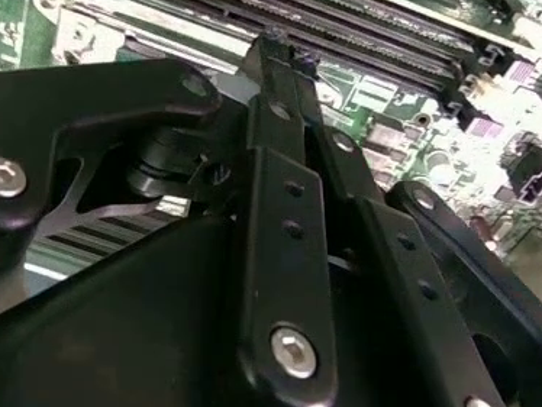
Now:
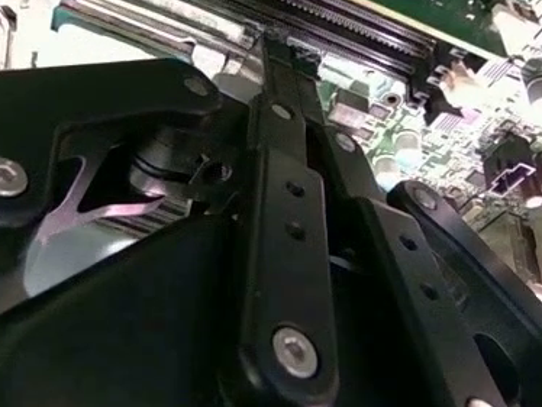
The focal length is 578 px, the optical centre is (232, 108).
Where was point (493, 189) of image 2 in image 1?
[522, 197]
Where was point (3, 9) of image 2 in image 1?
[66, 54]
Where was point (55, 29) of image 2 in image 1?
hidden
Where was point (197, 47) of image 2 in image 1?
hidden
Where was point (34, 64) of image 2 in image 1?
hidden
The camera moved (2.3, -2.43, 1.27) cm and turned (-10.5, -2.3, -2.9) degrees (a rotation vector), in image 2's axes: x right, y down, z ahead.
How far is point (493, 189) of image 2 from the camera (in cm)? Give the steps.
Match in image 1: (522, 197)
Lens distortion: small
With the camera's turn undone = (522, 197) rotated by (10.5, 2.3, 2.9) degrees = (545, 106)
Parallax in y = 106 - 189 = -83 px
Pixels from centre = 106 - 108 = -2 px
Depth = (focal length * move down - pixels from centre * move ahead) / parallax = (578 * (-2.43) - (-2) * 1.27) / (-83) = (-1404.54 - (-2.54)) / (-83) = -1402 / (-83) = 16.9 cm
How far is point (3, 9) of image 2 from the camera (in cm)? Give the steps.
Match in image 1: (66, 54)
Lens distortion: small
With the camera's turn undone = (66, 54) rotated by (10.5, 2.3, 2.9) degrees = (91, -63)
Parallax in x = 91 - 3 = 88 px
Pixels from centre = 91 - 232 = -141 px
Depth = (focal length * move right - pixels from centre * move ahead) / parallax = (578 * 2.3 - (-141) * 1.27) / 88 = (1329.4 - (-179.07)) / 88 = 1508.47 / 88 = 17.1 cm
